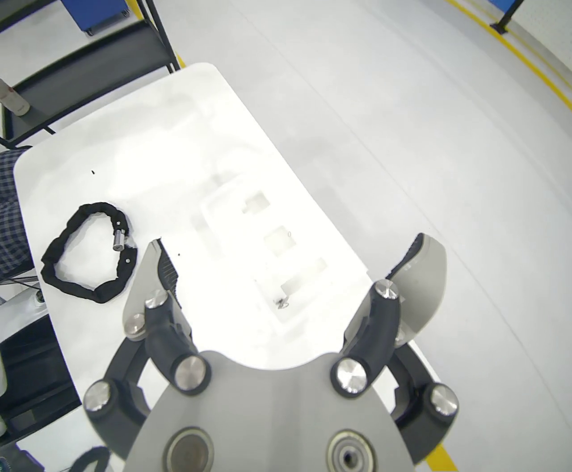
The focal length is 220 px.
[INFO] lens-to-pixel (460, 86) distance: 133.7 centimeters
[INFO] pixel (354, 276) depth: 42.8 centimeters
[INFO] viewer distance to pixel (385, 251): 102.3 centimeters
